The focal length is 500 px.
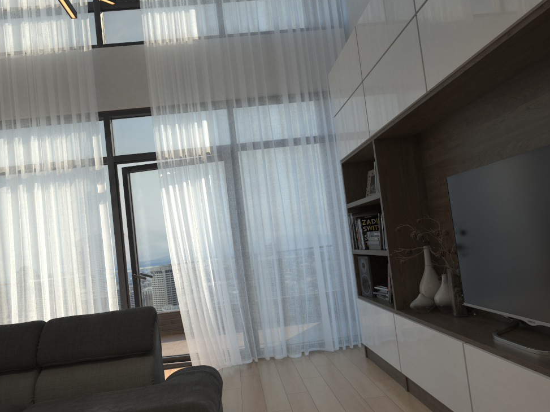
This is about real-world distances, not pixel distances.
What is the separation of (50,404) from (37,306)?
2.14 meters

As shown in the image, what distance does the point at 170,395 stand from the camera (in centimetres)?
235

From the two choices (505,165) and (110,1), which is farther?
(505,165)

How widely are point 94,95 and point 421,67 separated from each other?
3233mm

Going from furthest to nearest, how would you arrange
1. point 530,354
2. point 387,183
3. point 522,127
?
point 387,183
point 522,127
point 530,354

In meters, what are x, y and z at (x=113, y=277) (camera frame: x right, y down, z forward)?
(-1.43, 0.64, 4.45)

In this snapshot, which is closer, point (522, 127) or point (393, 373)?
point (522, 127)

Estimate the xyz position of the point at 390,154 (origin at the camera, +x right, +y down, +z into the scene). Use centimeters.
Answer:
(78, -34, 338)

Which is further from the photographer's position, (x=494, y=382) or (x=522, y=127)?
(x=522, y=127)

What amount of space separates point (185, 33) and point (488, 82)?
329cm

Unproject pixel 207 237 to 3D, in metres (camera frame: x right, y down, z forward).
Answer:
(-0.60, 0.29, 4.49)

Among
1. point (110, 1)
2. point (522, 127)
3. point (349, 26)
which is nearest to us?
point (110, 1)

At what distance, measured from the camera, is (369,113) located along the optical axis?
335 centimetres

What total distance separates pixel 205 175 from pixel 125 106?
3.47 feet

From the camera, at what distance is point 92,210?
14.7 ft

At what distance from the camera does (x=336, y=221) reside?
4686 mm

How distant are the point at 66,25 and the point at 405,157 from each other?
334cm

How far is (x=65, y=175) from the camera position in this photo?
4490mm

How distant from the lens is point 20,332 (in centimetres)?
289

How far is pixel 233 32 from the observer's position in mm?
4724

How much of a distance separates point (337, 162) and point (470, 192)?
228 cm

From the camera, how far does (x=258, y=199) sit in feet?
15.1

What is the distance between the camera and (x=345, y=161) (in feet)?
14.0
